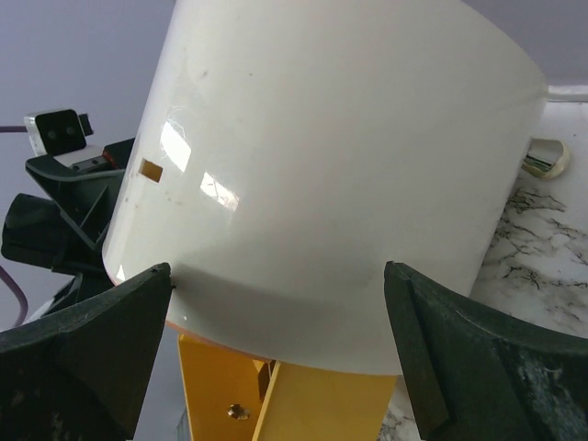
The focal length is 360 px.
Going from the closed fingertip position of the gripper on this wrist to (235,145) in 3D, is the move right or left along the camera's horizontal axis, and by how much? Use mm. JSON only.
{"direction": "left", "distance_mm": 18}

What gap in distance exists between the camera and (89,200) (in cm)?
30.6

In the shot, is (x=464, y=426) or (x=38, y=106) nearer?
(x=464, y=426)

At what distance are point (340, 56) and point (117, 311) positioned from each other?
4.46 inches

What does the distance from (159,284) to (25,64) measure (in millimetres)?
573

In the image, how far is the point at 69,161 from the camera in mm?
350

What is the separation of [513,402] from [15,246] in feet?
1.463

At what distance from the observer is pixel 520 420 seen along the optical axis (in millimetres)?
65

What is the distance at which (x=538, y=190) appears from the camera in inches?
9.99

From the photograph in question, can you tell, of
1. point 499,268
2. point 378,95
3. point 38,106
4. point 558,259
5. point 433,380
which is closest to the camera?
point 433,380

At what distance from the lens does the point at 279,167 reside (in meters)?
0.139

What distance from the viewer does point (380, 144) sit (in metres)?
0.139

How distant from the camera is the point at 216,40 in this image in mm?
144

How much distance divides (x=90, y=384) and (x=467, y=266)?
0.503 ft

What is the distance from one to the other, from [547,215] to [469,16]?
16.7 centimetres

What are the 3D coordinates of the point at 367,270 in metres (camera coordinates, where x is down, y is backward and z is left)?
(0.020, -0.149, -0.029)

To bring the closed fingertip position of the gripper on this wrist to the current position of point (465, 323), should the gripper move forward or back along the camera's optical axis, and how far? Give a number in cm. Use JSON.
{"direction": "back", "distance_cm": 6.7}

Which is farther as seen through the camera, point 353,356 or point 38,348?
point 353,356

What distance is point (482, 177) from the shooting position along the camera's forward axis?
0.522 ft

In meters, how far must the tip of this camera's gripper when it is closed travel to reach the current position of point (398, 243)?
0.049

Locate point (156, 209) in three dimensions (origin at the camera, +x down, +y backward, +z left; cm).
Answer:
(-0.6, -16.0, 6.2)

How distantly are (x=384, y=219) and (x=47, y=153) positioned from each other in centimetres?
34.9

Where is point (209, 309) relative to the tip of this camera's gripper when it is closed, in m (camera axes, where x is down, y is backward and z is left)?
(0.016, 0.000, 0.030)

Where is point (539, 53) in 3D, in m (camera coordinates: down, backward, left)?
(-0.126, -0.264, -0.180)

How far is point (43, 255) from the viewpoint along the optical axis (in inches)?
14.86

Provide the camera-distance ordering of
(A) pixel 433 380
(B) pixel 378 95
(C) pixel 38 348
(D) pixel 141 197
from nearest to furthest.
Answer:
(C) pixel 38 348
(A) pixel 433 380
(B) pixel 378 95
(D) pixel 141 197

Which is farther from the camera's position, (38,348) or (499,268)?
(499,268)
